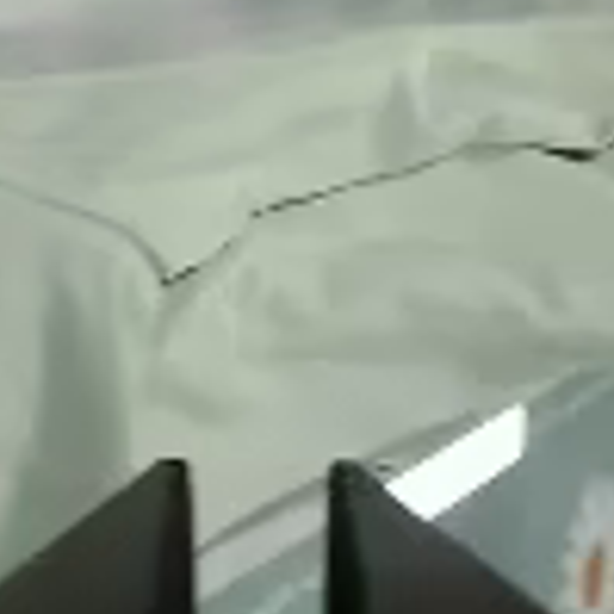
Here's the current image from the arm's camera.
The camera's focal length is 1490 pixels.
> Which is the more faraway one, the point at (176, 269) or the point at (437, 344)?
the point at (437, 344)
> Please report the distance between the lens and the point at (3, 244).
15.6 in
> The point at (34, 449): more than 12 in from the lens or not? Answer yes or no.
yes
